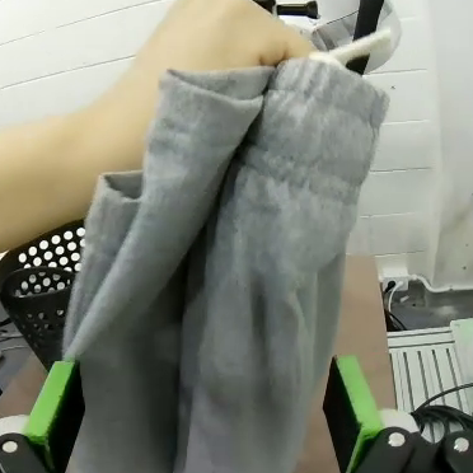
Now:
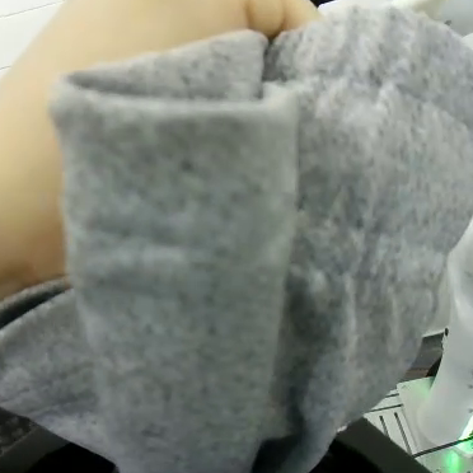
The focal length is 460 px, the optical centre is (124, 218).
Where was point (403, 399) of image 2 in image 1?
[455, 337]
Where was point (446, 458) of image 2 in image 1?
out of view
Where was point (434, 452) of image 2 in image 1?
out of view
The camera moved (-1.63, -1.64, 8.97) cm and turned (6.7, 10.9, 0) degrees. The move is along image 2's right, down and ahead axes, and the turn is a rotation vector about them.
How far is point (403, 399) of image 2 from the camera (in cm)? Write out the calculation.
In image 1: (455, 337)
Lens distortion: too large to triangulate
Depth ~ 68.4 cm
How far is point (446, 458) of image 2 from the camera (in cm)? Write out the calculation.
In image 1: out of view, so can't triangulate
Depth ~ 52.9 cm
